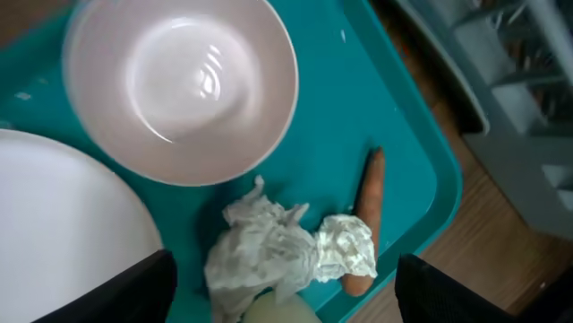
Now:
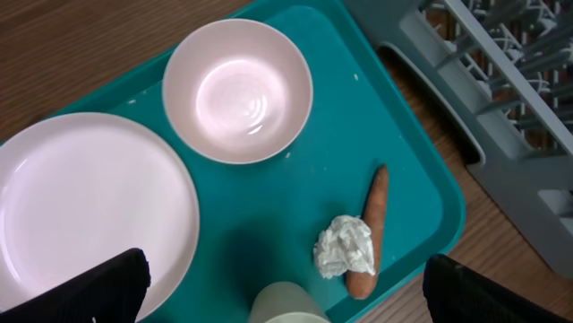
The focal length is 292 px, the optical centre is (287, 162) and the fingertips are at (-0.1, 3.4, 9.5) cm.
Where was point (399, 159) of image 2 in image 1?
[395, 136]
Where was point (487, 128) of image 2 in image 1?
[501, 102]
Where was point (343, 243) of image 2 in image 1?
[340, 247]
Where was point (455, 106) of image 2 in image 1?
[466, 75]
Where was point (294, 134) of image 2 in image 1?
[278, 135]
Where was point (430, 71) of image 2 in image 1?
[442, 30]
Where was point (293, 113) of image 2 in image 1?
[271, 99]
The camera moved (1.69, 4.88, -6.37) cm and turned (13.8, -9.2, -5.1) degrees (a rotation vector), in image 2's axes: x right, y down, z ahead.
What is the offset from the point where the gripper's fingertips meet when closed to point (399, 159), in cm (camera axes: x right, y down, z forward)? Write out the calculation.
Match in image 1: (395, 136)
Lens distortion: small
With the camera's turn undone = (395, 136) rotated by (-13.8, 9.2, 5.1) degrees = (453, 220)
Disparity in y = 220 - 159 = 61 px
Pixels from centre = 220 - 162 = 58 px
Depth = (focal length * move down - pixels from centre * move ahead) / disparity = (292 * 4.88 - 58 * (-6.37)) / 61 = (1424.96 - (-369.46)) / 61 = 1794.42 / 61 = 29.4 cm
Right of the camera = (x - centre x) * depth / focal length = (399 - 287) * 29.4 / 292 = 11.3 cm
Down from the camera = (y - centre y) * depth / focal length = (159 - 162) * 29.4 / 292 = -0.3 cm
Offset = (right, down, depth) - fingertips = (11.3, -0.3, 29.4) - (-0.1, 3.4, 9.5) = (11.4, -3.7, 19.9) cm
Is that point where the fingertips would close? no
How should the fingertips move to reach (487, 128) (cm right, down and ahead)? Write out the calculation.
Match in image 1: (501, 102)
Lens distortion: small
With the camera's turn undone = (501, 102) rotated by (-13.8, 9.2, 5.1) degrees = (582, 194)
Disparity in x = 582 - 487 = 95 px
Pixels from centre = 582 - 287 = 295 px
Depth = (focal length * move right - pixels from centre * move ahead) / disparity = (292 * 1.69 - 295 * (-6.37)) / 95 = (493.48 - (-1879.15)) / 95 = 2372.63 / 95 = 25.0 cm
Right of the camera ≈ 17.4 cm
Down from the camera ≈ -2.9 cm
Offset = (right, down, depth) - fingertips = (17.4, -2.9, 25.0) - (-0.1, 3.4, 9.5) = (17.5, -6.3, 15.5) cm
Is that point where the fingertips would close? no
